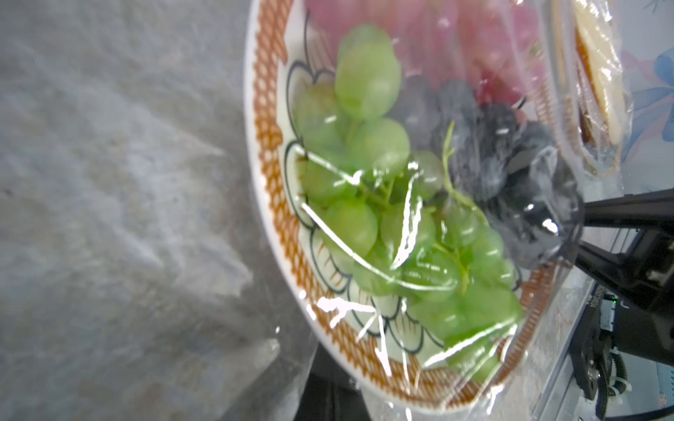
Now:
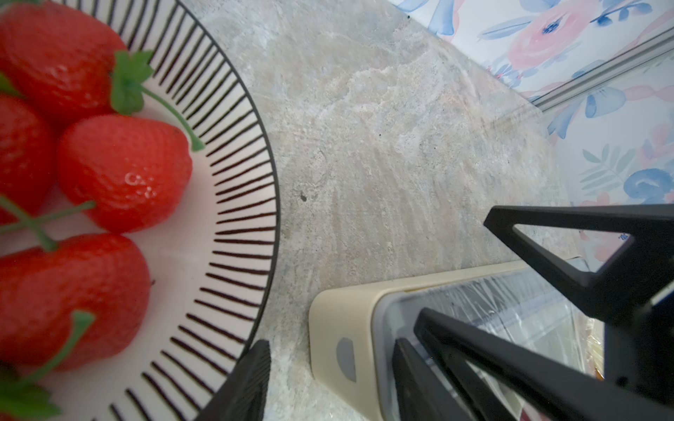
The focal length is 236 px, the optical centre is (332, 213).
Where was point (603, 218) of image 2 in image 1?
moved
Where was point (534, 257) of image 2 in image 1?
moved
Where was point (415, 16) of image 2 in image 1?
out of view
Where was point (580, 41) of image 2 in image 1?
out of view
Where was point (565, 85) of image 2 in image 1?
out of view
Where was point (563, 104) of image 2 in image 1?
out of view
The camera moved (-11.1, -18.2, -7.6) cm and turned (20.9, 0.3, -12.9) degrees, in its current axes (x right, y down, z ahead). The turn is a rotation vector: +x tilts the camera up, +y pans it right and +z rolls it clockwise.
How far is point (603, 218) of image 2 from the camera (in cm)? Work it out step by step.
In image 1: it moved, so can't triangulate
Depth by eye ~ 12.0 cm
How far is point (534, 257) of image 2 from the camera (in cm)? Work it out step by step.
In image 1: it moved, so can't triangulate
Depth by eye ~ 14.7 cm
